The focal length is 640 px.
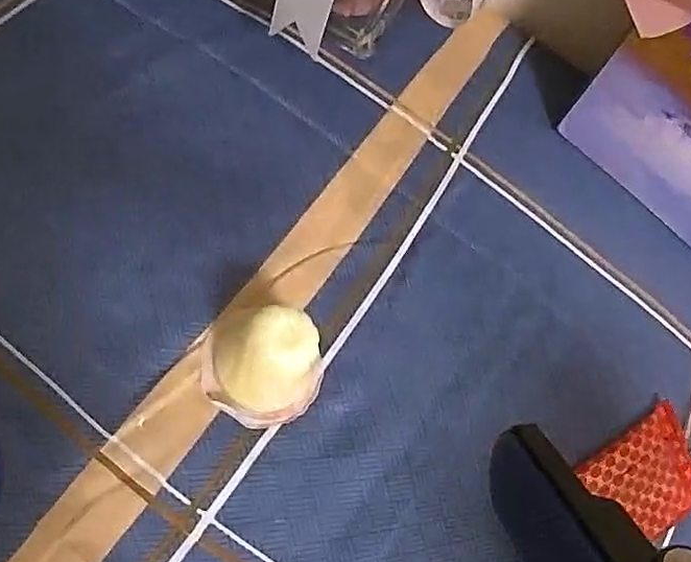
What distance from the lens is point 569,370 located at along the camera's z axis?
304 millimetres

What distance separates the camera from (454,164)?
33.7cm

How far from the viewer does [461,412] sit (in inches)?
10.71

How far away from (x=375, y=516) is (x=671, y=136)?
0.280 meters

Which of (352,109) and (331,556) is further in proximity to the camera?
(352,109)

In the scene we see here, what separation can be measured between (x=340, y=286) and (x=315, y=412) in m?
0.058

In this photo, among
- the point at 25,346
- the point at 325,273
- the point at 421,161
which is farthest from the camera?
the point at 421,161

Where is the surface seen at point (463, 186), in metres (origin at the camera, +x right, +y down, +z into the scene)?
(0.063, -0.049, 0.332)

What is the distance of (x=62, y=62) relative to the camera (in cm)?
28.2

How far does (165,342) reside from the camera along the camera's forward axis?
0.240 m

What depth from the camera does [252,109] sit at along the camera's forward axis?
0.307 m

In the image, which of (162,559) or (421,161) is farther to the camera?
(421,161)

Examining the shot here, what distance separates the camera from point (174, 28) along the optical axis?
0.316 meters

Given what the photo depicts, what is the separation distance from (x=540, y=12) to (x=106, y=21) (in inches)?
11.53

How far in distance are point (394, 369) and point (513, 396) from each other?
6.0cm

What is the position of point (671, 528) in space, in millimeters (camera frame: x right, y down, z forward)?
(173, 126, 284)

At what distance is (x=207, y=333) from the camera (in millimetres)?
248

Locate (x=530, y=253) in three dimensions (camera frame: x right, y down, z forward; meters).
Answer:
(0.098, -0.014, 0.327)

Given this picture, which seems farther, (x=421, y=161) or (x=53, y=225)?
(x=421, y=161)

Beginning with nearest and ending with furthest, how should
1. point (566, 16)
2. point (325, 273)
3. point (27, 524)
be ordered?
point (27, 524) < point (325, 273) < point (566, 16)

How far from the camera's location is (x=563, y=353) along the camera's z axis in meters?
0.307

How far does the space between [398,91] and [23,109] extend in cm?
20.0

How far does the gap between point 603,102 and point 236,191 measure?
231 mm
